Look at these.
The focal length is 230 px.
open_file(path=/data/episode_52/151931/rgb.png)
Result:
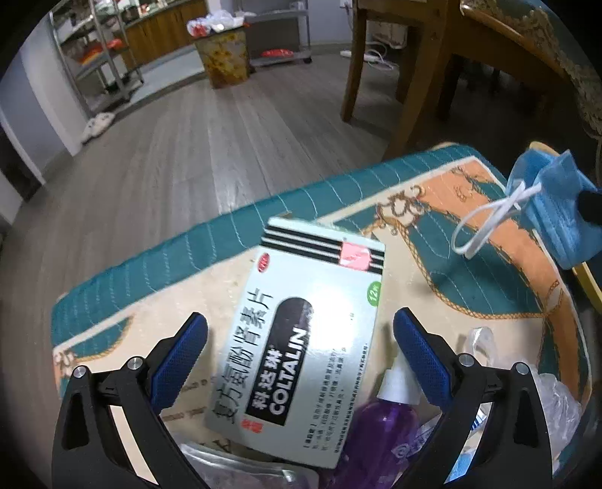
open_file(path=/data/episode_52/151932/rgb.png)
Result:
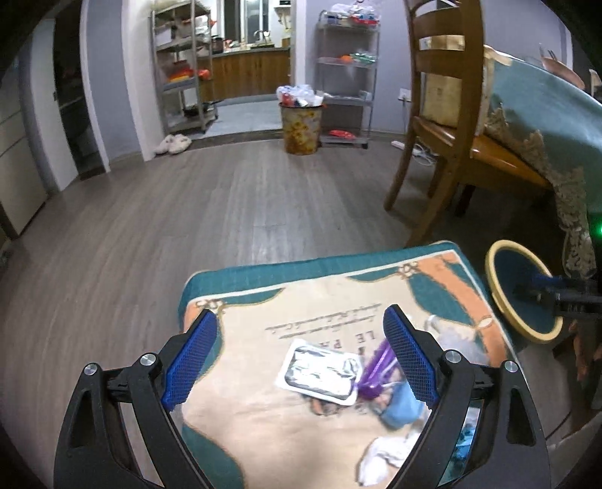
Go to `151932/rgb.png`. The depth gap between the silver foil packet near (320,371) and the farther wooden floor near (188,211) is 625mm.
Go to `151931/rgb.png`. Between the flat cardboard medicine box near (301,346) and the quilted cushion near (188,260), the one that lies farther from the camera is the quilted cushion.
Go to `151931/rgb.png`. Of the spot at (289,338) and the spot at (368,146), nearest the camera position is the spot at (289,338).
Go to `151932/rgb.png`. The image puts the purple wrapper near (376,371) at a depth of 235mm.
